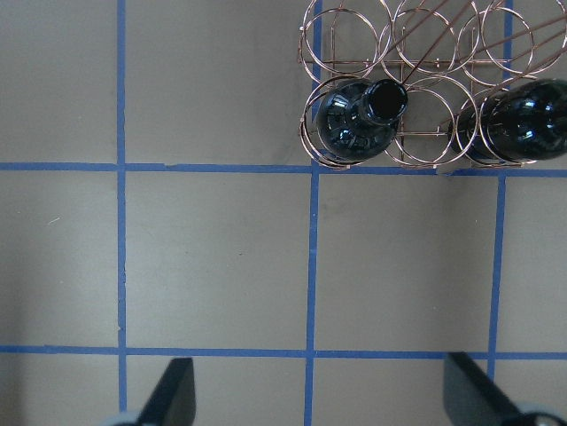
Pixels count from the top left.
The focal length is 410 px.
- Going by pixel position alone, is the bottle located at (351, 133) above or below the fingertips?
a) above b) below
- a
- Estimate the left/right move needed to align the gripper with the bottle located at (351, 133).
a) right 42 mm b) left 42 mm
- a
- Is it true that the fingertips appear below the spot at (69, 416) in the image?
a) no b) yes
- a
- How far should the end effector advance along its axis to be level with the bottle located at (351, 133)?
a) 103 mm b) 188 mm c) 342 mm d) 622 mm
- b
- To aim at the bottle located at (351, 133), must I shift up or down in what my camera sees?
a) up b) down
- a
